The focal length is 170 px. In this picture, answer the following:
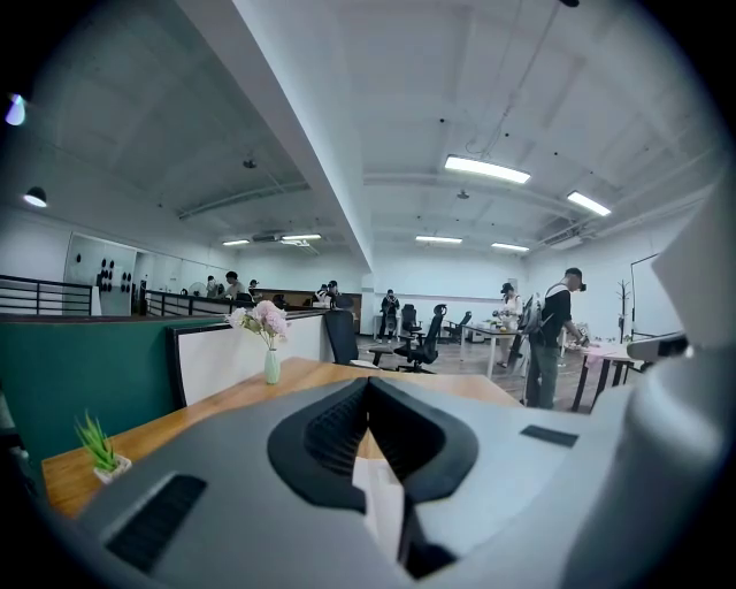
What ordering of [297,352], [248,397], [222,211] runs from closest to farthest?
[248,397] < [297,352] < [222,211]

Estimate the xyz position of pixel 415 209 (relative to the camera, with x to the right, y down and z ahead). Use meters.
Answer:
(1.198, -2.032, 3.874)

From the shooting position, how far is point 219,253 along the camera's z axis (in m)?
5.04

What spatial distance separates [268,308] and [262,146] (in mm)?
3100

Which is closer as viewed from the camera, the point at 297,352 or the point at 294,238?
the point at 297,352

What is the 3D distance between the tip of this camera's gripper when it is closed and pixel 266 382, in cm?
62.0

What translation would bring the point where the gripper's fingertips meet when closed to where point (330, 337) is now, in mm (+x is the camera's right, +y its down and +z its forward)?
(-280, 283, 1177)

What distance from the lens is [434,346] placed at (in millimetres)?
2222

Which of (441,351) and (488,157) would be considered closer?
(488,157)

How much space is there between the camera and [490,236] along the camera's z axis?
13.776ft

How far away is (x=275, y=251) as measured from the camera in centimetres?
535.3

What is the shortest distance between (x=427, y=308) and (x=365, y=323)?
196.0 centimetres

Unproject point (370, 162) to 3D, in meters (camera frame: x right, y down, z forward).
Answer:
(0.082, -2.306, 2.623)

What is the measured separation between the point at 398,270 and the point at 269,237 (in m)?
3.96

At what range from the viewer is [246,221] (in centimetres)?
443.9

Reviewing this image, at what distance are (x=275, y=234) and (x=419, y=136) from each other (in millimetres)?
4450

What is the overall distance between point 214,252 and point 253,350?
265.91 inches

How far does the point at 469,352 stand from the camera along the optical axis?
3788mm

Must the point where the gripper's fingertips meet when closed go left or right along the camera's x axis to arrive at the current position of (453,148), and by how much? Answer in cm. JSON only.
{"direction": "right", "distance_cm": 136.5}

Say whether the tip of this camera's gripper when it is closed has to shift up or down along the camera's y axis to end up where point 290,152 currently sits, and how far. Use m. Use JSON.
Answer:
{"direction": "up", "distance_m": 1.083}

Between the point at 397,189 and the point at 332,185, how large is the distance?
226.6cm

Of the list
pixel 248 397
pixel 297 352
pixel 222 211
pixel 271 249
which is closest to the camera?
pixel 248 397

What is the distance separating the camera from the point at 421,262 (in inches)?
203.21

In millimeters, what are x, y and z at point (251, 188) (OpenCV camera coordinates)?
(-2502, -2306, 3023)

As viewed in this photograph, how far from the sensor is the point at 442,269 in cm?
508.4

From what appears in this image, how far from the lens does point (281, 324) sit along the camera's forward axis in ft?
1.57

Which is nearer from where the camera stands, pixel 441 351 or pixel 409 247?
pixel 441 351
